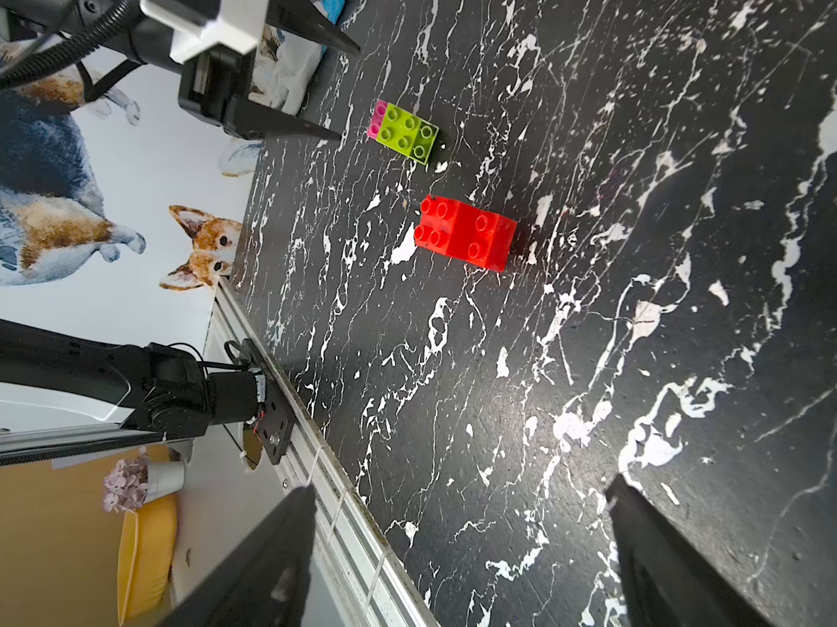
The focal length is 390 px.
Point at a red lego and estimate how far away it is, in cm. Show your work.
Location: (459, 230)
Opposite edges: (420, 218), (509, 246)
Apparent size = √((509 − 420)² + (246 − 218)²) = 93 px
Real size ≈ 5.9 cm
Distance = focal length × real size / apparent size = 390 × 5.9 / 93 = 24.7 cm
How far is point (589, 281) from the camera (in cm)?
22.8
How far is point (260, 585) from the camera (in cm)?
6.5
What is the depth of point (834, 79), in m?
0.164
